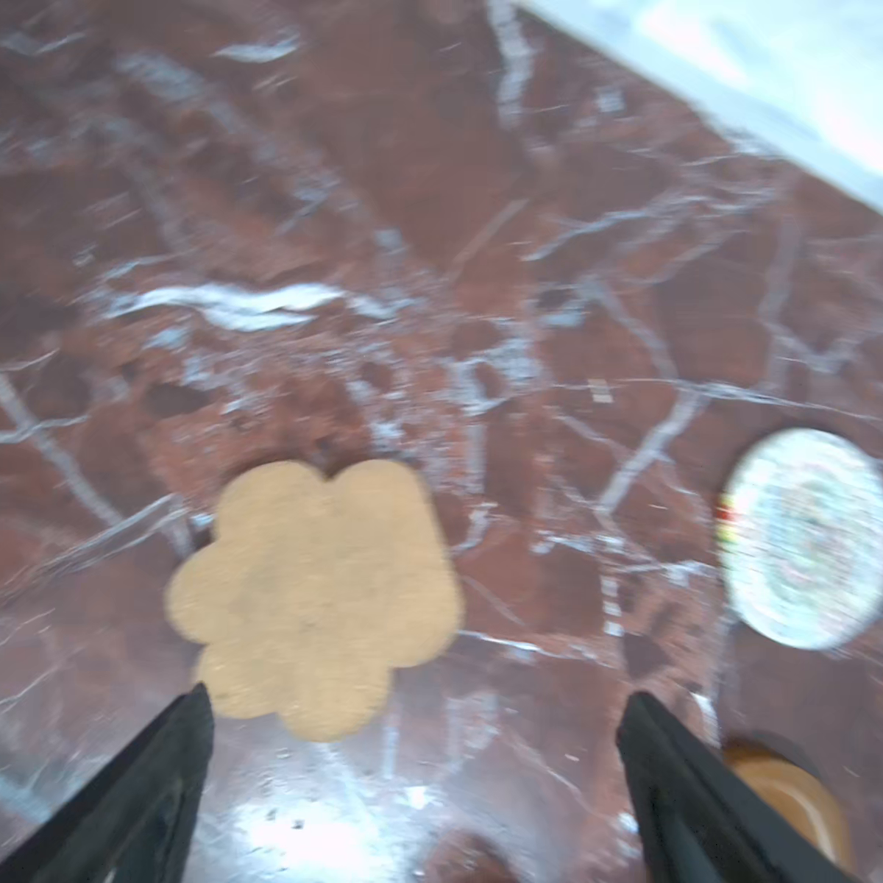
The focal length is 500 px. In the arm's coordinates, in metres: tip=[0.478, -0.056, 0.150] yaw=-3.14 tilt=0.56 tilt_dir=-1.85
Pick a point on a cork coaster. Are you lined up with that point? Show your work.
Cork coaster: pixel (316, 599)
Spot straight below the gripper: (358, 581)
Error right in the picture: about -0.019 m
Error up in the picture: about -0.007 m
Picture right, in the arm's axes = (cos(yaw), sin(yaw)) = (cos(-3.14), sin(-3.14)) = (-1.000, -0.002)
Picture up, in the arm's axes = (-sin(yaw), cos(yaw)) = (0.002, -1.000)
Move = error right * picture right + error up * picture up = -0.019 * (-1.000, -0.002) + (-0.007) * (0.002, -1.000) = (0.019, 0.007) m
New position = tip + move = (0.478, -0.056) + (0.019, 0.007) = (0.497, -0.049) m
Length of the move = sqrt(0.019^2 + 0.007^2) = 0.02025 m
Lined up (within 0.02 m)? 0.02025 >= 0.02, so no
